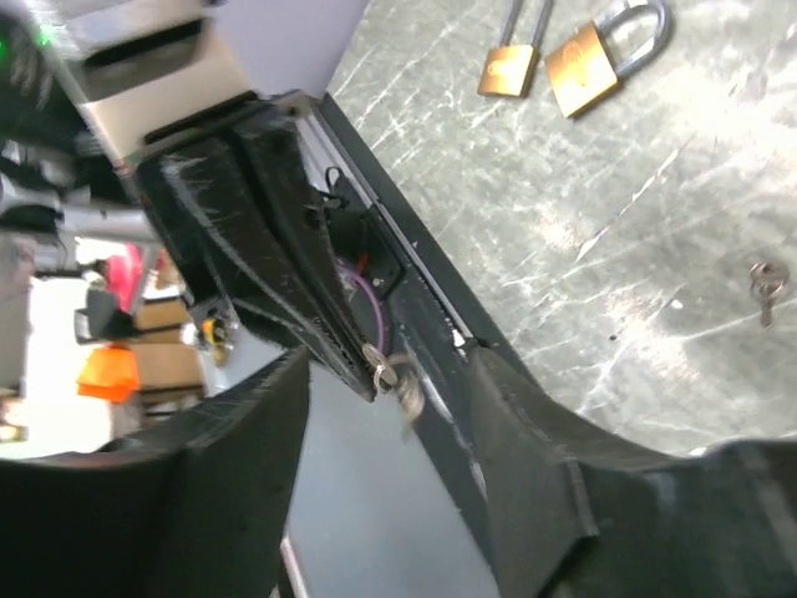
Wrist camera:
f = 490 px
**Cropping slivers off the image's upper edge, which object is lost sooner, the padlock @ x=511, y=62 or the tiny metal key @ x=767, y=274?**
The padlock

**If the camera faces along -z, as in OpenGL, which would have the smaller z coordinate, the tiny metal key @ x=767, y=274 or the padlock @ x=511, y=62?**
The padlock

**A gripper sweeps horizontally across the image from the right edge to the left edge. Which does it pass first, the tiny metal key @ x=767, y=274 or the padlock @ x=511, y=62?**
The tiny metal key

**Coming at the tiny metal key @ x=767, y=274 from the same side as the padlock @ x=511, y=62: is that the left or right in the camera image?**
Left

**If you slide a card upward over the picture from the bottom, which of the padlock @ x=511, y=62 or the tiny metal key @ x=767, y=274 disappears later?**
The padlock

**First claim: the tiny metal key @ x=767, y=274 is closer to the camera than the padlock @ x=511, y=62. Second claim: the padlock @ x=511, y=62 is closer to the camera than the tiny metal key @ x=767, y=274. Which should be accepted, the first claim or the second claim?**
The first claim

